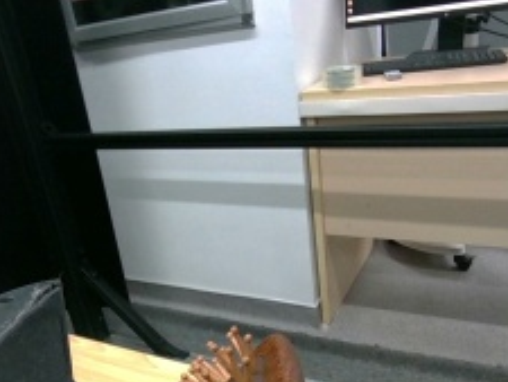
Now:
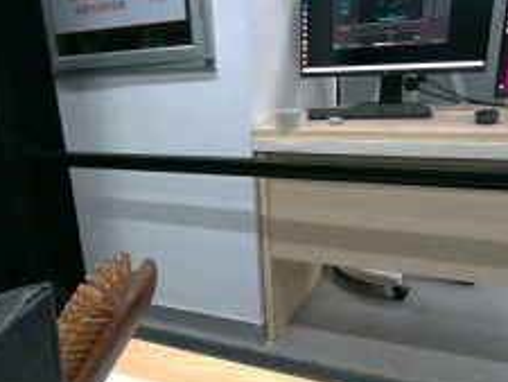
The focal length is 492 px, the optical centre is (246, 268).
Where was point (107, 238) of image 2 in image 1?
[140, 222]
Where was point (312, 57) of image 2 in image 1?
[358, 4]
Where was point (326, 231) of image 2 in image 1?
[386, 202]
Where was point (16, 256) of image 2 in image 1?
[50, 249]
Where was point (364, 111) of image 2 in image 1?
[425, 62]
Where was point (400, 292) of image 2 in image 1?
[463, 262]
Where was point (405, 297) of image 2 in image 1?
[468, 267]
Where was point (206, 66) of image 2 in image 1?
[243, 23]
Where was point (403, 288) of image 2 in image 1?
[466, 257]
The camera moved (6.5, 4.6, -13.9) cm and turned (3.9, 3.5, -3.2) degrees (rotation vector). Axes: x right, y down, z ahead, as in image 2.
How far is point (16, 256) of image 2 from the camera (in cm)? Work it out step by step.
Match in image 1: (50, 249)
Lens distortion: small
Corrected for the turn = (50, 249) rotated by (-3.9, -3.5, 3.2) degrees = (15, 270)
Shift in y = 270 - 256 = 14 px
Pixels from centre = 270 - 268 = 2 px
Depth = (focal length × move down - pixels from centre × move ahead) / shift = (492 × 4.6 - 2 × (-13.9)) / 14 = (2263.2 - (-27.8)) / 14 = 2291 / 14 = 163.6 cm
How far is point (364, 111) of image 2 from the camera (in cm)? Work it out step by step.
Match in image 1: (425, 62)
Lens distortion: small
Corrected for the turn = (425, 62) rotated by (-3.9, -3.5, 3.2) degrees = (397, 113)
Shift in x = 397 - 364 = 33 px
Pixels from centre = 397 - 246 = 151 px
Depth = (focal length × move right - pixels from centre × move ahead) / shift = (492 × 6.5 - 151 × (-13.9)) / 33 = (3198 - (-2098.9)) / 33 = 5296.9 / 33 = 160.5 cm
